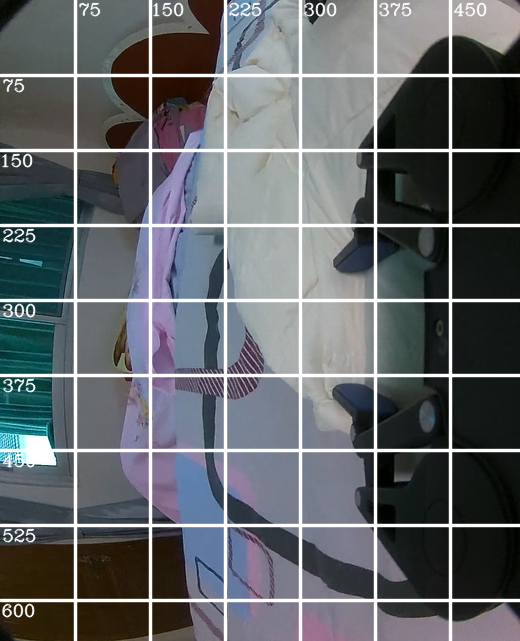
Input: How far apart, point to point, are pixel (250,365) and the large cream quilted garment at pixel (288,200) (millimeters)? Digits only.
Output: 120
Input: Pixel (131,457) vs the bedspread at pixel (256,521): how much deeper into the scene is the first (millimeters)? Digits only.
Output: 517
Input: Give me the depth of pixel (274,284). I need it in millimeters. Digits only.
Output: 163
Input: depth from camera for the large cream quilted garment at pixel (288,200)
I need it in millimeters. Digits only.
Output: 171
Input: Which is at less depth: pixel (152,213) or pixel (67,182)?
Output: pixel (152,213)
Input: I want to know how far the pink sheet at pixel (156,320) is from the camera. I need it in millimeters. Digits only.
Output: 467
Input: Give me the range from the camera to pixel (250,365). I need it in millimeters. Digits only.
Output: 222
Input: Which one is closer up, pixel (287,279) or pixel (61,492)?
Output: pixel (287,279)
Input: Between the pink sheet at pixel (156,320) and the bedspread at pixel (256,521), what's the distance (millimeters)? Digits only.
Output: 362
